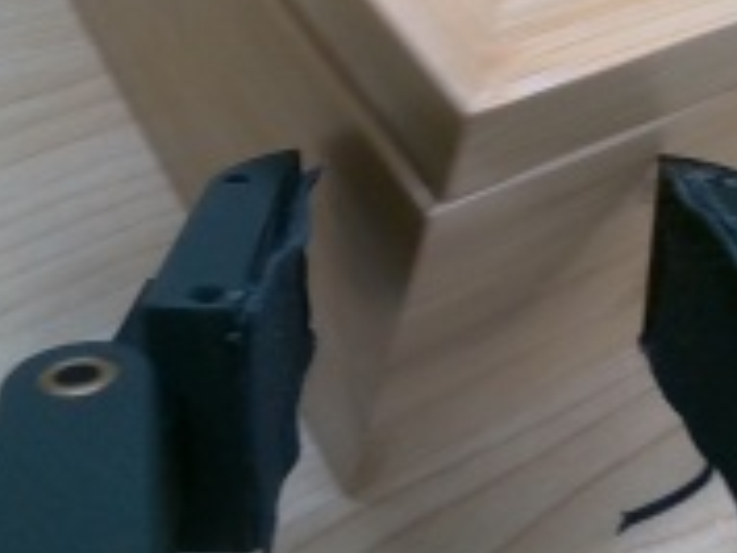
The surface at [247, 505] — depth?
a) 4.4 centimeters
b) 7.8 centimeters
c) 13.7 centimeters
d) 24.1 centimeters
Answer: b)
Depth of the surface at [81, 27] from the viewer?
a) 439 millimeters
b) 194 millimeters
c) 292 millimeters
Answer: b)
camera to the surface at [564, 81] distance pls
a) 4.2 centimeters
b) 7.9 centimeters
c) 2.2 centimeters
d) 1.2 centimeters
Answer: b)
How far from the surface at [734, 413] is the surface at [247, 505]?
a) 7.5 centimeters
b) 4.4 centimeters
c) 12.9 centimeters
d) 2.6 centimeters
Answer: b)
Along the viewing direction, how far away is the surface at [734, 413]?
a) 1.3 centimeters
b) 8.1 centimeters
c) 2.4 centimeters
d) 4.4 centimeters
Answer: b)
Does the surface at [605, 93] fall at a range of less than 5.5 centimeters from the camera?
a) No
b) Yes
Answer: a)
